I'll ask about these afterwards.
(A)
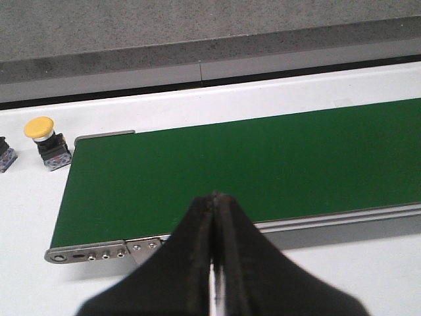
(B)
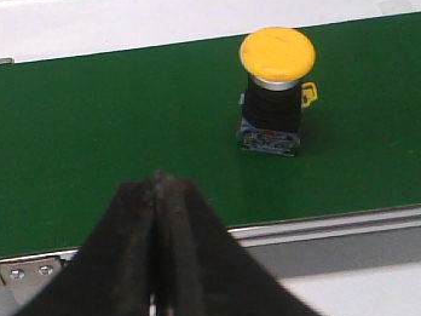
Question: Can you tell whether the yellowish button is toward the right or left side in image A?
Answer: left

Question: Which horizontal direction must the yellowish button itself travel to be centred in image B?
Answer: left

